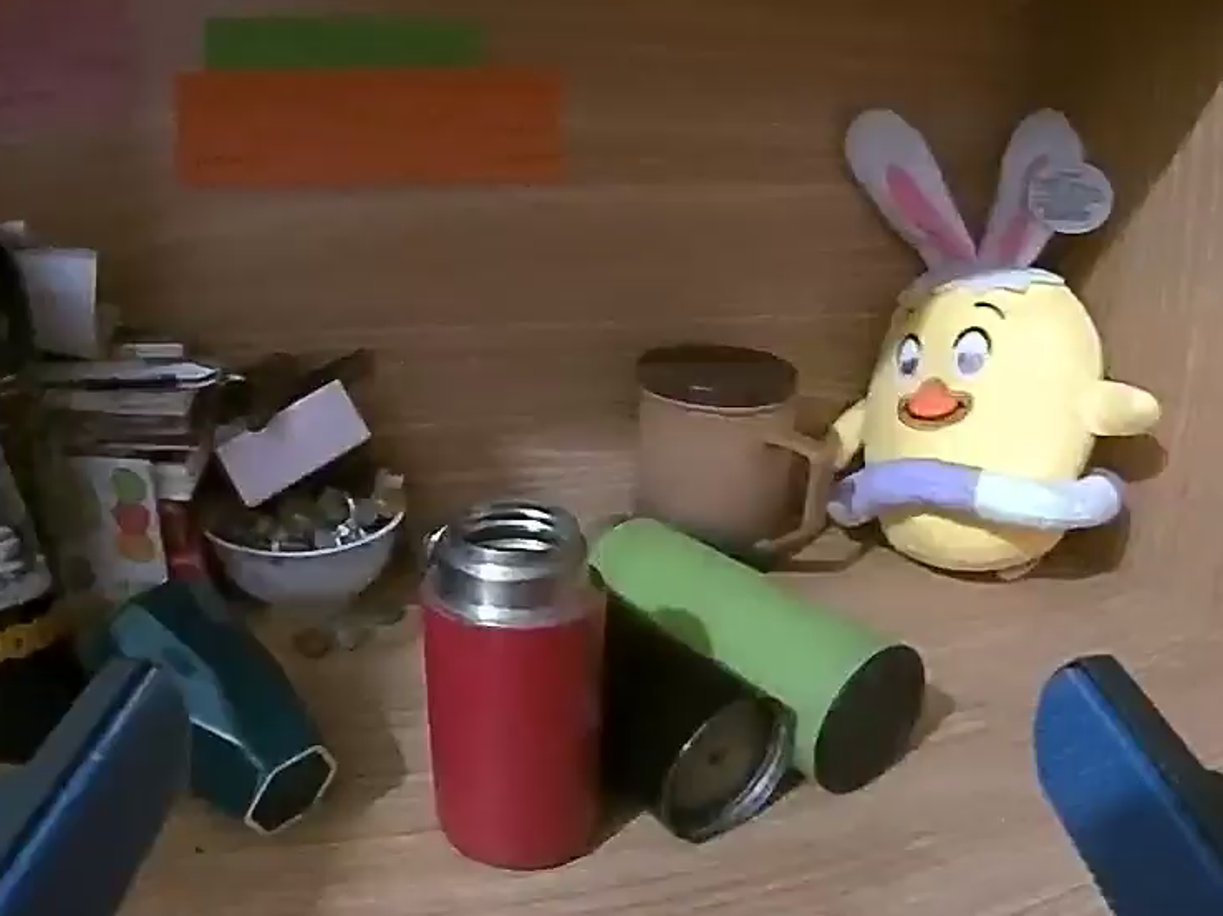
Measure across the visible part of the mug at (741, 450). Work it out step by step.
Real size ≈ 10.4 cm
Endpoints: (639, 449), (831, 451)
Apparent size = sqrt((831 - 639)^2 + (451 - 449)^2) = 192 px
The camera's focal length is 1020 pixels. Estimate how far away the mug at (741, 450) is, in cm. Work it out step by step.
Distance = focal length * real size / apparent size = 1020 * 10.4 / 192 = 55.2 cm
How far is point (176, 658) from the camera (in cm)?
34.3
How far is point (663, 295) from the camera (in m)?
0.602
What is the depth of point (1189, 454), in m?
0.512
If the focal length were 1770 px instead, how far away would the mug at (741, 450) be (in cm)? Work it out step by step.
Distance = focal length * real size / apparent size = 1770 * 10.4 / 192 = 95.9 cm
